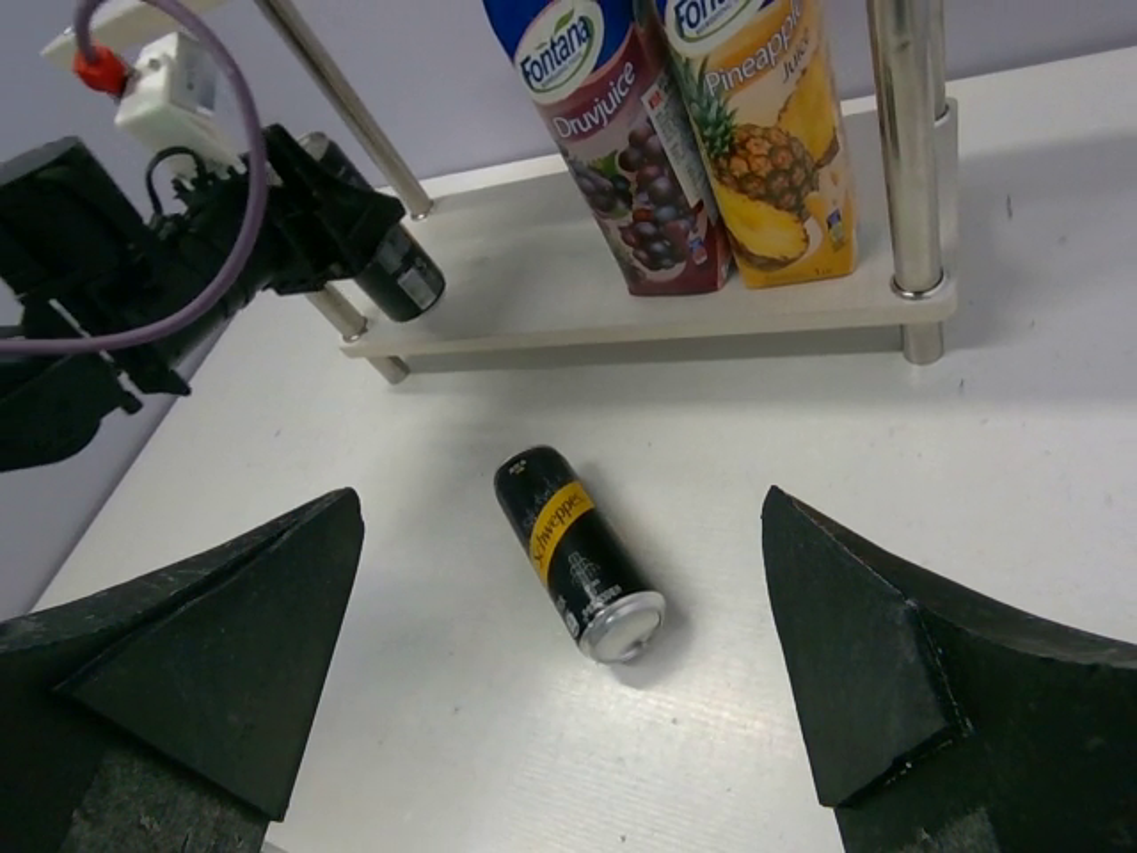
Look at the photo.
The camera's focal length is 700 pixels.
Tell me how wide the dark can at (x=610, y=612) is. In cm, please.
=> It measures about 5.1 centimetres.
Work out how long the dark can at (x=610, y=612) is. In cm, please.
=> I'd guess 14.9 centimetres.
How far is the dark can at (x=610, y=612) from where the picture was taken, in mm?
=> It's 386 millimetres away.
